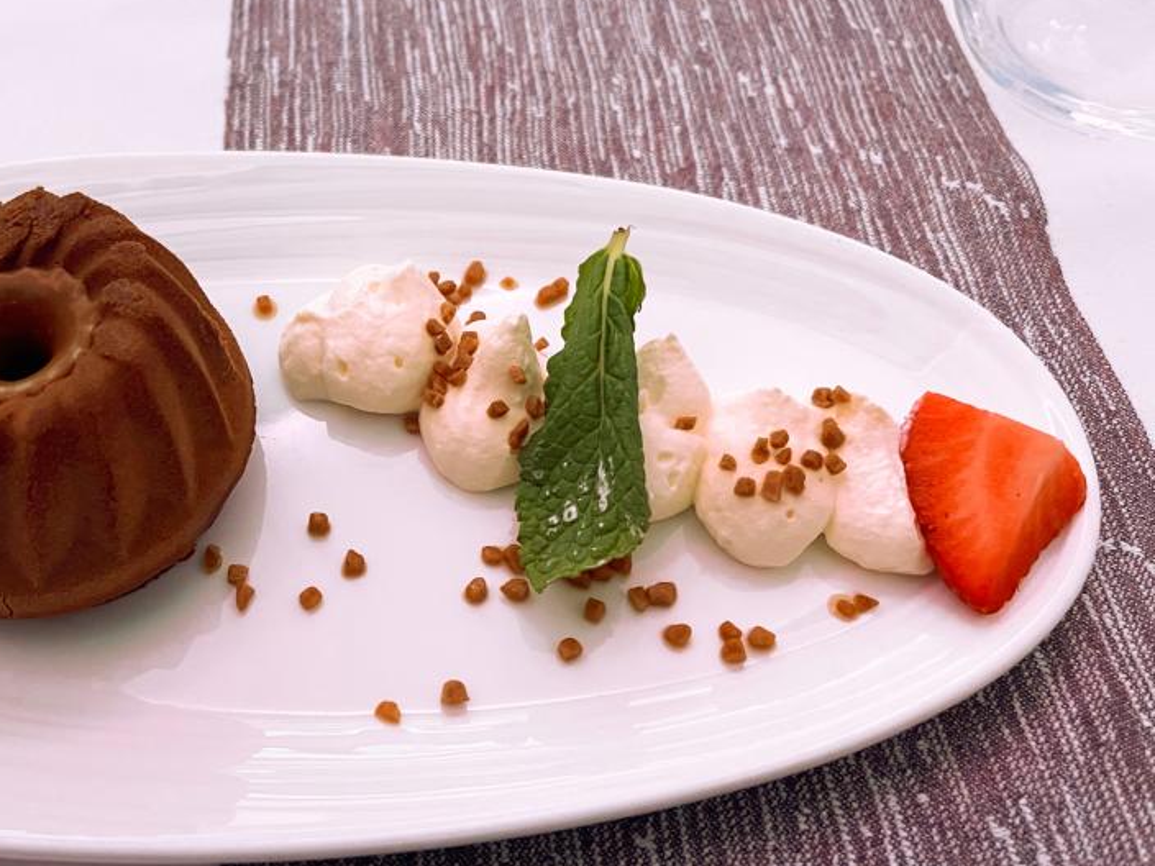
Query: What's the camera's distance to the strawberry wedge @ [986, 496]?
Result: 32.5cm
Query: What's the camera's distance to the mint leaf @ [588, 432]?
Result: 32.6cm
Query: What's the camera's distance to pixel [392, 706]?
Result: 31.8cm
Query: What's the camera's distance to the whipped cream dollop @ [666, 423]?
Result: 34.0cm
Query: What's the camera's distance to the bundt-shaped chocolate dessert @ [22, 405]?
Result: 31.0cm
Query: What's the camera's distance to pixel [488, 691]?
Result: 32.2cm
